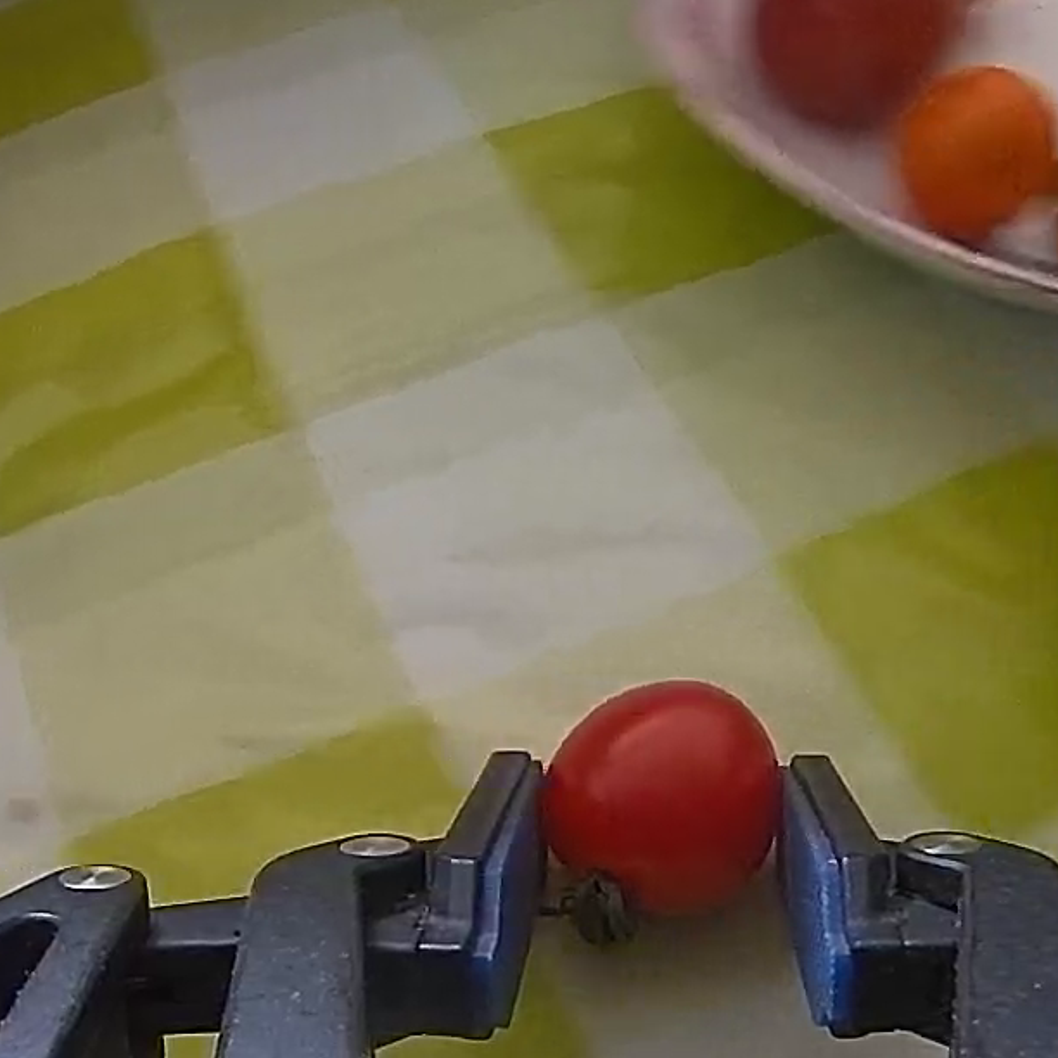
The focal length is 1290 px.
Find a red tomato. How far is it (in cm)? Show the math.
Location: (661, 794)
Edges: (619, 883), (724, 688)
Span in the image = √((724 - 619)² + (883 - 688)²) = 221 px
Actual span ≈ 2.6 cm
Distance = focal length · actual span / span in the image = 1290 · 2.6 / 221 = 15.2 cm
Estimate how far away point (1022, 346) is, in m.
0.224
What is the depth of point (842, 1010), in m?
0.103
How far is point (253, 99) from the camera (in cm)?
26.2
